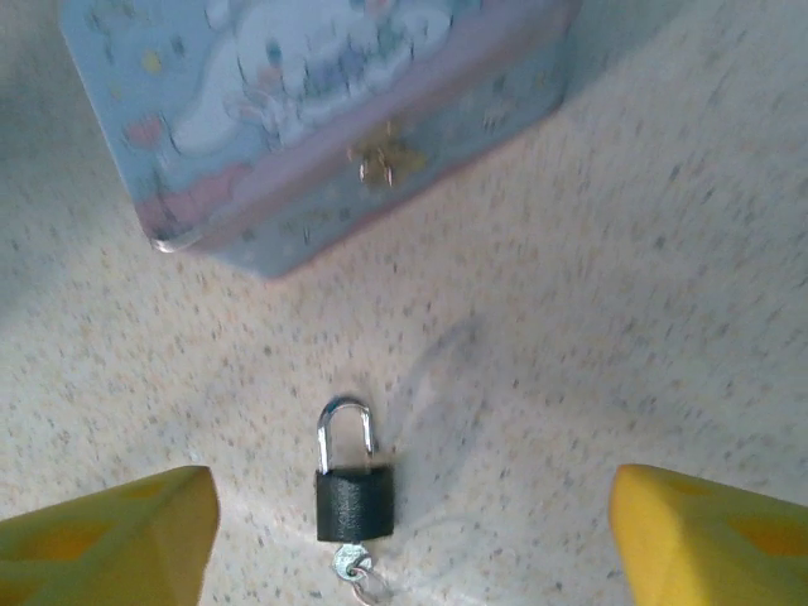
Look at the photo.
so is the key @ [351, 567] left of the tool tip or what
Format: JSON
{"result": true}

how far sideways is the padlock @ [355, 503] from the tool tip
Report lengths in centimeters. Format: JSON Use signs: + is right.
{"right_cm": -2.3}

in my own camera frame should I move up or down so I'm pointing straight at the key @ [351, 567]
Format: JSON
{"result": "down"}

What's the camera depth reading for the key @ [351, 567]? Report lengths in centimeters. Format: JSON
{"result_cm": 21.4}

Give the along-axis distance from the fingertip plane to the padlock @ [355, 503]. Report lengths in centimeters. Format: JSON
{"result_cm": 7.9}

